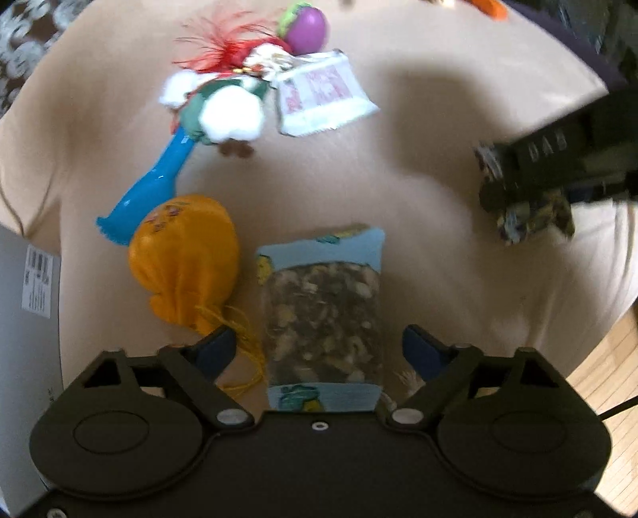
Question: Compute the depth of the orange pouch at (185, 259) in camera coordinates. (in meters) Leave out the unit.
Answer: 0.168

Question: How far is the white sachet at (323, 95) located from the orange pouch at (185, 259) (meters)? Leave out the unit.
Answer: 0.188

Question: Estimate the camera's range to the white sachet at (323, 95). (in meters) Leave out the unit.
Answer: 0.240

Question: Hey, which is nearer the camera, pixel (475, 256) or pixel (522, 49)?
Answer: pixel (475, 256)

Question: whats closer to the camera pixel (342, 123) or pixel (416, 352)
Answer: pixel (416, 352)

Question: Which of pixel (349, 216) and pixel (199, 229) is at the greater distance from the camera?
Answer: pixel (349, 216)

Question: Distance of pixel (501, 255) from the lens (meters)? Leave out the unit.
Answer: 0.180

